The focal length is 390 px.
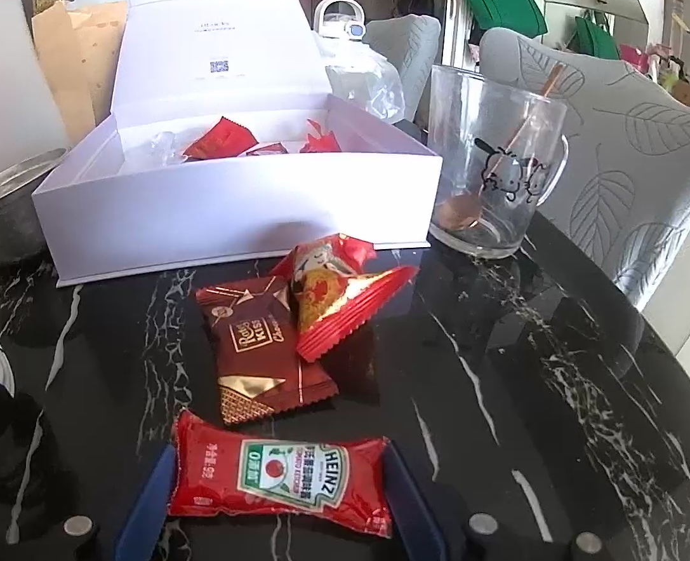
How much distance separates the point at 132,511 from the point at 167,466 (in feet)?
0.086

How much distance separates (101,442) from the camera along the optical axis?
11.0cm

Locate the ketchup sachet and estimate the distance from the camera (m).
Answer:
(280, 479), 0.104 m

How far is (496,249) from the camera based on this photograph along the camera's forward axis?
23.4 cm

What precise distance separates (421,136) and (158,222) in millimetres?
402

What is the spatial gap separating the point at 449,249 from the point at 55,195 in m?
0.228

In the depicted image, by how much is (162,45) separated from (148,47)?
0.017m

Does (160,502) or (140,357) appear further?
(140,357)

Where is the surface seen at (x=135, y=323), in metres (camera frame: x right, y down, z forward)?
(-0.097, 0.018, 0.162)

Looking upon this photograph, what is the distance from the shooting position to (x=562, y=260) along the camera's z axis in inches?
10.40

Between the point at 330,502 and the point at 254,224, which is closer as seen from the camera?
the point at 330,502

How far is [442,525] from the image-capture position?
0.235 feet

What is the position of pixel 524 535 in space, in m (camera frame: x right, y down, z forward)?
(0.066, 0.081, 0.102)

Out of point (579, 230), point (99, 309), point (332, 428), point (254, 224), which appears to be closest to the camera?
point (332, 428)

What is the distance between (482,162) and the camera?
0.201m

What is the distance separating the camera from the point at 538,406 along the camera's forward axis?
14.9 cm

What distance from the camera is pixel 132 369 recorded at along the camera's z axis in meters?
0.140

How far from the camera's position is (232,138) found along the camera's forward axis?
0.308 metres

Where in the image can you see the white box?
[242, 222]
